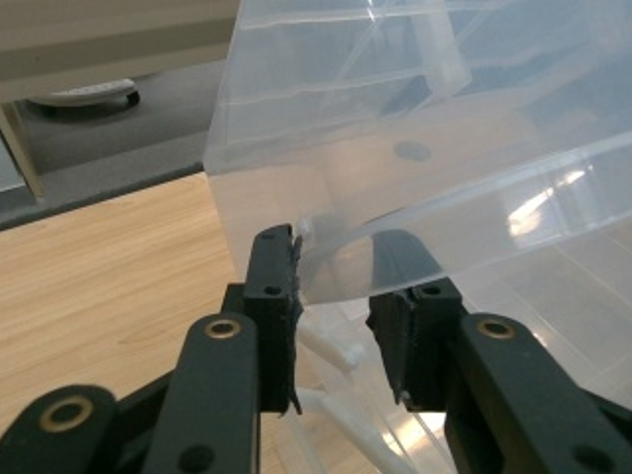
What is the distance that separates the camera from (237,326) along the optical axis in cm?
7.1

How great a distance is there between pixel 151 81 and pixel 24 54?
35.53 inches

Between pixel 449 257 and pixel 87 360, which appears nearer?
pixel 449 257

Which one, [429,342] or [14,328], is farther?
[14,328]

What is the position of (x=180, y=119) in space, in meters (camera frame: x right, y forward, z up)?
(-0.558, 1.729, 0.484)

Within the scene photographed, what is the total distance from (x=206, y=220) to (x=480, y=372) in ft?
1.286

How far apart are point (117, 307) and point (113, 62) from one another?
113.6cm

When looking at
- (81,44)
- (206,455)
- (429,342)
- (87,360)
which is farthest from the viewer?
(81,44)

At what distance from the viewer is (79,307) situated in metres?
0.342

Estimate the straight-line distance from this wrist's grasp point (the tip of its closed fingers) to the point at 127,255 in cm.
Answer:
32.6

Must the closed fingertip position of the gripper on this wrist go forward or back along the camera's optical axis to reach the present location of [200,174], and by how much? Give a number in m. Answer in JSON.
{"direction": "forward", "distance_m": 0.371}

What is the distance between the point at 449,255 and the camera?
0.082 metres

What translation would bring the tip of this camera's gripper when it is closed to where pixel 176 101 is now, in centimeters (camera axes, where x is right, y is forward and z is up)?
(-61.2, 172.3, 60.0)

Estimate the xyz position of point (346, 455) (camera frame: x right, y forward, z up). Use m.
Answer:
(0.020, 0.278, -0.142)

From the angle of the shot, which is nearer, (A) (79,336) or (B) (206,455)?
(B) (206,455)

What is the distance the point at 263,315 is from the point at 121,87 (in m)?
1.945

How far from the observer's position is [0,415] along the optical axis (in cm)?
27.4

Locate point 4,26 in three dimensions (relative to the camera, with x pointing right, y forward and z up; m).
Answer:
(-0.783, 1.023, 0.530)

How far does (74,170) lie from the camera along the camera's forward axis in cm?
144.0

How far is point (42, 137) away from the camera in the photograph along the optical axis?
1582 mm

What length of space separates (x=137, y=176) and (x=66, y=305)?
120.1cm

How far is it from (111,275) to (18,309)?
75 millimetres

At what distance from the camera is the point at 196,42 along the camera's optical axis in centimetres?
133.3

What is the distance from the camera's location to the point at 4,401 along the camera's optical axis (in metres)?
0.281

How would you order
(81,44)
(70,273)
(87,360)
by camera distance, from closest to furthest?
(87,360), (70,273), (81,44)

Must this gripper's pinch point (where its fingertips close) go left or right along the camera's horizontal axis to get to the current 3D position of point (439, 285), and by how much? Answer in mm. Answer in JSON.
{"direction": "right", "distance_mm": 21}

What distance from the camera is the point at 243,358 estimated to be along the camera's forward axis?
0.063m
